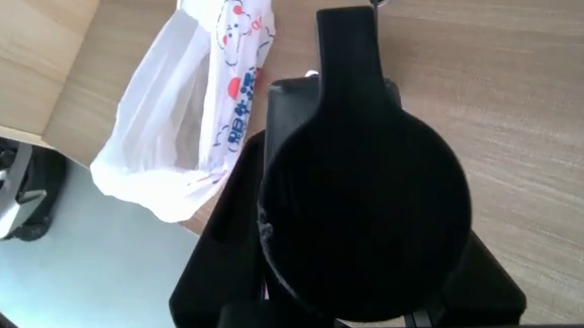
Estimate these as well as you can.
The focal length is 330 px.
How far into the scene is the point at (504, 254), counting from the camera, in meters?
0.313
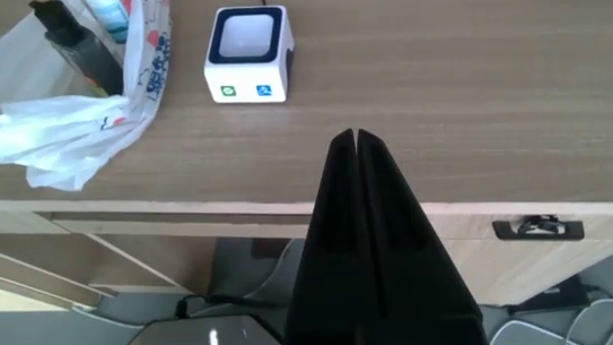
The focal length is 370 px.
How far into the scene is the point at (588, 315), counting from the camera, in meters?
1.029
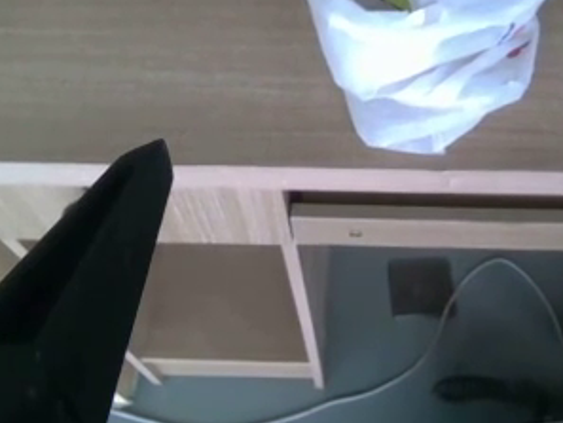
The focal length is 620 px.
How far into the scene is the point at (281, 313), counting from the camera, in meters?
1.001
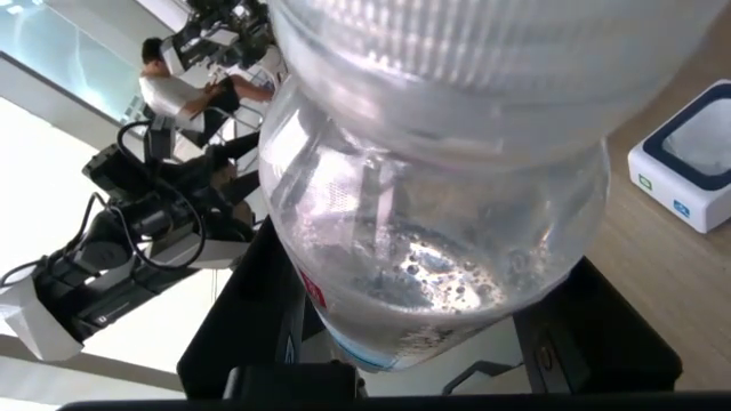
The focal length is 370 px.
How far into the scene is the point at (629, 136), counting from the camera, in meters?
0.466
